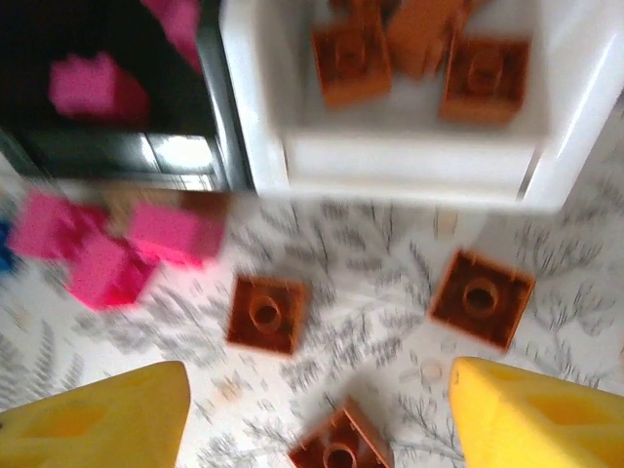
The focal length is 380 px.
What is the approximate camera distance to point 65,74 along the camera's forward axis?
0.182m

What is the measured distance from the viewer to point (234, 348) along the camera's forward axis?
0.614 ft

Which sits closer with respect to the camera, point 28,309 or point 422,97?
point 422,97

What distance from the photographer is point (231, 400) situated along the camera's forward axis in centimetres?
18.4

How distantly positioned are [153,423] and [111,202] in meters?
0.166

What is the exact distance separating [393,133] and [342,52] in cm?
4.4

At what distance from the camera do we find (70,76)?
18.1cm

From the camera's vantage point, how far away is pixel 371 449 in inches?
6.22

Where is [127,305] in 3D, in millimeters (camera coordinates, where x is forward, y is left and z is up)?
(193, 96, -37)

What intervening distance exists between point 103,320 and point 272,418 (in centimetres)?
10.4

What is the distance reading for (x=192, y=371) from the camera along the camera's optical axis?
0.622 ft

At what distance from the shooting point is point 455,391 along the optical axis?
0.300 feet

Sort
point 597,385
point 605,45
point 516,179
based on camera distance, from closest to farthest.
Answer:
1. point 605,45
2. point 516,179
3. point 597,385

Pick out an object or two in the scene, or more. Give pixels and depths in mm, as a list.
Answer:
- orange-brown brick [337, 448]: 153 mm

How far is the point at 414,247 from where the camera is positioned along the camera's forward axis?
178 millimetres

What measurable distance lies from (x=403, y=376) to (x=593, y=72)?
134 millimetres

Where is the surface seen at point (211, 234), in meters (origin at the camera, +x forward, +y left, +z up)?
(0.181, 0.049, 0.000)
